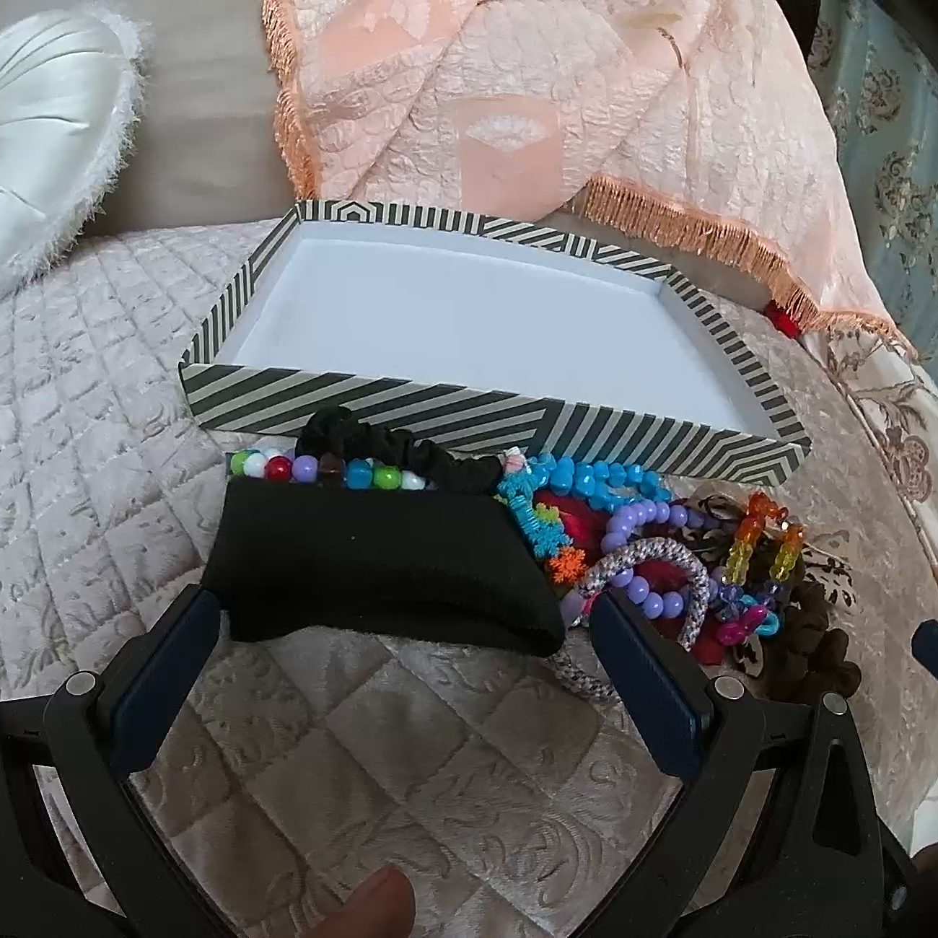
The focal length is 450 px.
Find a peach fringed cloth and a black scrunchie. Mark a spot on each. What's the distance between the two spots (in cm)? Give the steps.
Peach fringed cloth: pixel (555, 123), depth ≈ 30.2 cm
Black scrunchie: pixel (403, 448), depth ≈ 14.9 cm
Gap in the image plane ≈ 34.8 cm
Depth gap = 30.2 - 14.9 = 15.3 cm
Distance = √(gap in the image plane² + depth gap²) = √(34.8² + 15.3²) = 38.0 cm
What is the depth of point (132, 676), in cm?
6.7
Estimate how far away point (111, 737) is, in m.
0.05
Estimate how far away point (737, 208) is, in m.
0.33
